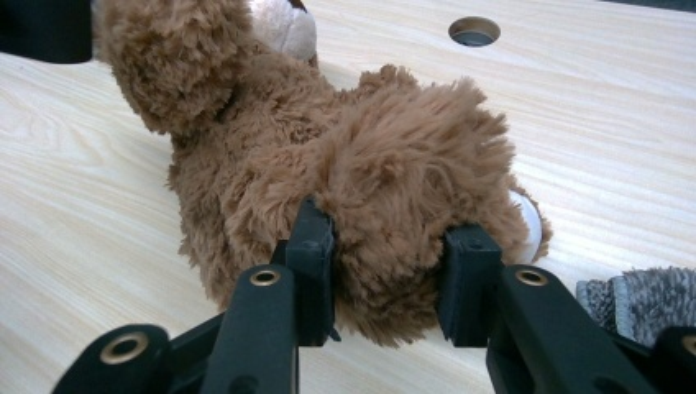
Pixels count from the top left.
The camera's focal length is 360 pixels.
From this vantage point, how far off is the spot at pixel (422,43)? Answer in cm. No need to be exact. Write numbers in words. Thirty-five centimetres
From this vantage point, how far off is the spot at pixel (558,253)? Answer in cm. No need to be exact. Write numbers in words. Twenty-three centimetres
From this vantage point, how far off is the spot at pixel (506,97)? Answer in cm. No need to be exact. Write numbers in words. Thirty centimetres
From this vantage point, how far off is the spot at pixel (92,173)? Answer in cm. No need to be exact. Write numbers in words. Thirty-one centimetres
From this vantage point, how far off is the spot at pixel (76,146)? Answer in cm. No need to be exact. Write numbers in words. Thirty-three centimetres
